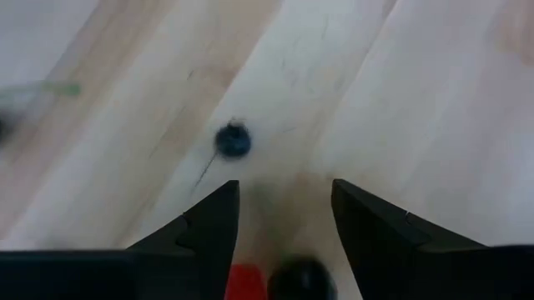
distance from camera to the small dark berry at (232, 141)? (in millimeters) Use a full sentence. The camera is separated from the small dark berry at (232, 141) by 108 mm.
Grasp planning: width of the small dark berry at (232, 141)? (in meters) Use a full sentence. The real-world width of the small dark berry at (232, 141) is close to 0.015 m.
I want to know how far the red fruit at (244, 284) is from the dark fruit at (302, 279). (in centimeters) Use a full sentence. The estimated distance from the dark fruit at (302, 279) to the red fruit at (244, 284) is 2.2 cm.
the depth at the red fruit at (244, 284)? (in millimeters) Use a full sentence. The camera is separated from the red fruit at (244, 284) by 103 mm.
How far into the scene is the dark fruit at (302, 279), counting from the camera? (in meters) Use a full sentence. The dark fruit at (302, 279) has a depth from the camera of 0.100 m.
